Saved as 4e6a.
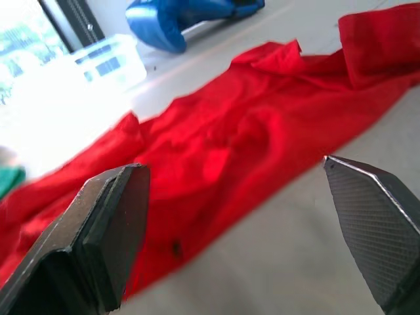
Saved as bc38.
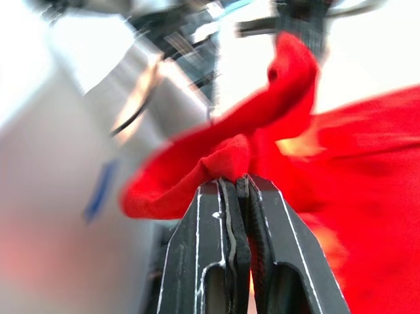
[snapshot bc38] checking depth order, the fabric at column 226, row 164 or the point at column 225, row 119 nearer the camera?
Looking at the fabric at column 226, row 164 and the point at column 225, row 119, what sits nearer the lens is the fabric at column 226, row 164.
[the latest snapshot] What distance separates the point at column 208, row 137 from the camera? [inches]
The point at column 208, row 137 appears at a camera distance of 4.9 inches.
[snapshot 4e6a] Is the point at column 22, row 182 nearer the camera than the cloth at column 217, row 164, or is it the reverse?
The nearer to the camera, of the point at column 22, row 182 and the cloth at column 217, row 164, is the cloth at column 217, row 164.
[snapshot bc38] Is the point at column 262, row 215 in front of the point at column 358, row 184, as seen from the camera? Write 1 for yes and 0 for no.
1
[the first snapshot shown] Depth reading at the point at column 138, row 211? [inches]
In camera coordinates, the point at column 138, row 211 has a depth of 3.1 inches.
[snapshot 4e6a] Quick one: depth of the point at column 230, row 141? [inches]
The point at column 230, row 141 lies at roughly 7.4 inches from the camera.
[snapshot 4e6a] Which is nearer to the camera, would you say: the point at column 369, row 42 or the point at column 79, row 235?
Looking at the point at column 369, row 42 and the point at column 79, row 235, what sits nearer the lens is the point at column 79, row 235.
